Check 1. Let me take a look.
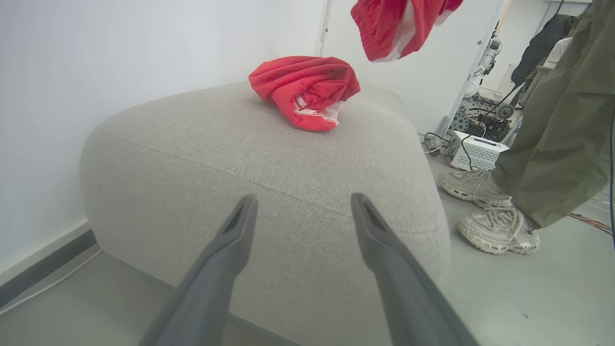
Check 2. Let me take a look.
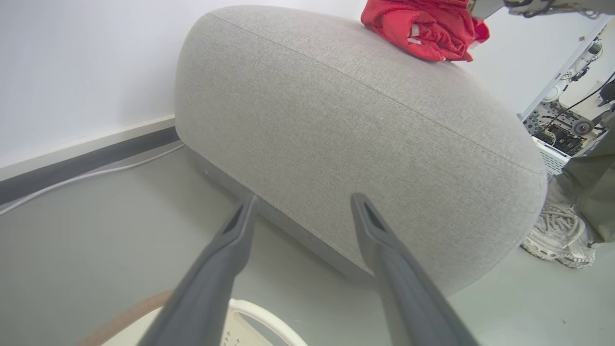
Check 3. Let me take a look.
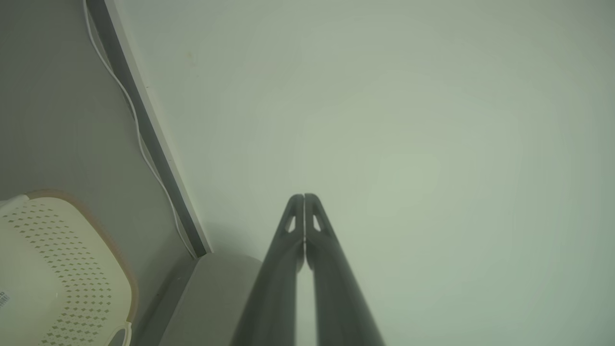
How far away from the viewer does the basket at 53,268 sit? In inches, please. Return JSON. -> {"result_in": 15.6}
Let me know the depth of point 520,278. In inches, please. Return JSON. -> {"result_in": 35.4}
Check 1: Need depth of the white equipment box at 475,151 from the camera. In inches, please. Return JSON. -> {"result_in": 50.7}
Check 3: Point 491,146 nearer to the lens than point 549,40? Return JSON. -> {"result": false}
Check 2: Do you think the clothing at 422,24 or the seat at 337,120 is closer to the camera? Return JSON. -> {"result": "seat"}
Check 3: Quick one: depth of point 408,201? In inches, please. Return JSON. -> {"result_in": 29.9}
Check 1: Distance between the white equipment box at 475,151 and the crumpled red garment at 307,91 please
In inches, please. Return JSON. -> {"result_in": 51.1}
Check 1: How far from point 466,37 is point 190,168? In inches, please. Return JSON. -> {"result_in": 65.4}
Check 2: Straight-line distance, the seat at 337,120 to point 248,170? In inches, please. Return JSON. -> {"result_in": 6.6}
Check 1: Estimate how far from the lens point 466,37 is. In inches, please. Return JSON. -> {"result_in": 51.0}
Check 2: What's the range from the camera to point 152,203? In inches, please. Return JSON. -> {"result_in": 17.8}
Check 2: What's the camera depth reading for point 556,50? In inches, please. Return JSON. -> {"result_in": 45.2}
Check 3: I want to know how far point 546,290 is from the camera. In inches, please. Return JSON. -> {"result_in": 36.4}
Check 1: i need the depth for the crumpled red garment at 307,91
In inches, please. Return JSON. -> {"result_in": 14.9}
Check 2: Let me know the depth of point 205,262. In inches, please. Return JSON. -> {"result_in": 2.8}
